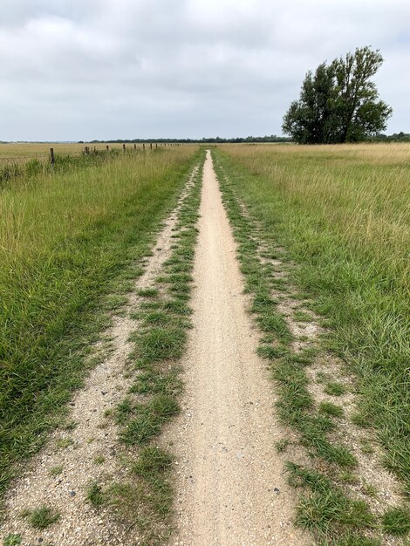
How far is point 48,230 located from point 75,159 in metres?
10.3

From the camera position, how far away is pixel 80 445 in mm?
2135

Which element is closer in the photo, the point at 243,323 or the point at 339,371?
the point at 339,371

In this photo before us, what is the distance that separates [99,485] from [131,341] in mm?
1517

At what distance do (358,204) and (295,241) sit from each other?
2.42 metres

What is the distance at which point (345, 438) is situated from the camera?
217 cm

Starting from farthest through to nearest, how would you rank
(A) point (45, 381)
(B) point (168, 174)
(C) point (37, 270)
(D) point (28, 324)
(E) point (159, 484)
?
(B) point (168, 174)
(C) point (37, 270)
(D) point (28, 324)
(A) point (45, 381)
(E) point (159, 484)

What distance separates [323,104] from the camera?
43438mm

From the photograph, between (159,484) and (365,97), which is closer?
(159,484)

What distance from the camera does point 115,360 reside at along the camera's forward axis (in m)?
2.97

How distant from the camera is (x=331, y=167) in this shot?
50.2ft

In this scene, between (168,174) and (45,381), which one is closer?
(45,381)

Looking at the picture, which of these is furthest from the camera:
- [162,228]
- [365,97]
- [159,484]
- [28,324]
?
[365,97]

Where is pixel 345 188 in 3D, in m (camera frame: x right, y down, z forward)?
(4.35, -2.60, 9.02)

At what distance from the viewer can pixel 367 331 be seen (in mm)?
3197

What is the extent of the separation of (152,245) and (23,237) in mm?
2325

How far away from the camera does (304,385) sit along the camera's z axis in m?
2.65

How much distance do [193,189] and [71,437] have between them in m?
11.7

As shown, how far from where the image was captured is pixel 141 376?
2.76m

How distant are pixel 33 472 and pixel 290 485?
5.53 ft

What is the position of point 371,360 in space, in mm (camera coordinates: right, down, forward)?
(1616, 853, 2842)

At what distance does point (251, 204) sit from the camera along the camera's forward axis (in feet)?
32.0

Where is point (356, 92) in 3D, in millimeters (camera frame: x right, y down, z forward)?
(21754, -25891, 42000)
